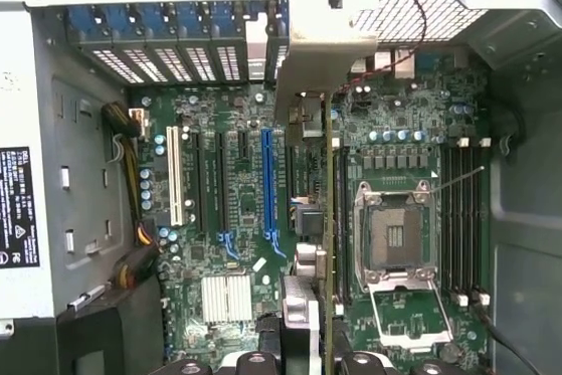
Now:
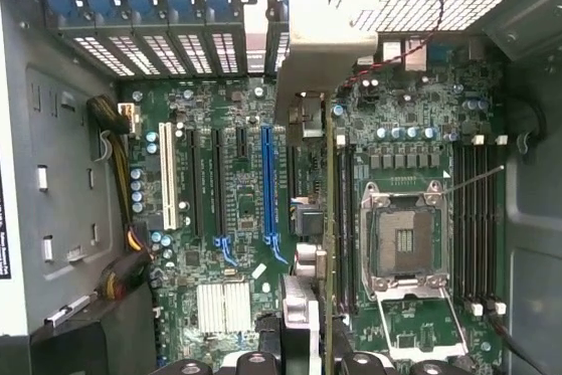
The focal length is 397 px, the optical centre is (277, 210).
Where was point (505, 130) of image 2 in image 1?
[489, 133]
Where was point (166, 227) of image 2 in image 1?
[173, 223]
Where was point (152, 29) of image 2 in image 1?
[163, 43]
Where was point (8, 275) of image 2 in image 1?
[37, 264]
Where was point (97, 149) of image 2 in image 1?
[110, 151]
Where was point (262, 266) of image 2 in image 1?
[263, 260]
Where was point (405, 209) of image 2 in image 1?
[396, 207]
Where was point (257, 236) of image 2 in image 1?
[258, 232]
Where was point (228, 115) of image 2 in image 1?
[231, 119]
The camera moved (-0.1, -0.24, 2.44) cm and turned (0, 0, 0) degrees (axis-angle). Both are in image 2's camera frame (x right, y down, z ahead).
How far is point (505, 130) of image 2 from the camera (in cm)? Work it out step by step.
In image 1: (489, 133)
Lens distortion: small
Without the rotation = (489, 133) rotated by (0, 0, 0) degrees = (489, 133)
Disparity in x = 489 − 505 = -16 px
Pixels from centre = 489 − 277 = 212 px
Depth = (focal length × move right − pixels from centre × move ahead) ÷ disparity = (397 × (-0.1) − 212 × 2.44) ÷ (-16) = (-39.7 − 517.28) ÷ (-16) = -556.98 ÷ (-16) = 34.8 cm
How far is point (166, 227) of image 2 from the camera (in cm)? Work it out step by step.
In image 1: (173, 223)
Lens distortion: small
Without the rotation = (173, 223) rotated by (0, 0, 0) degrees = (173, 223)
Disparity in x = 173 − 166 = 7 px, too small to triangulate
Depth by eye ≈ 32.0 cm
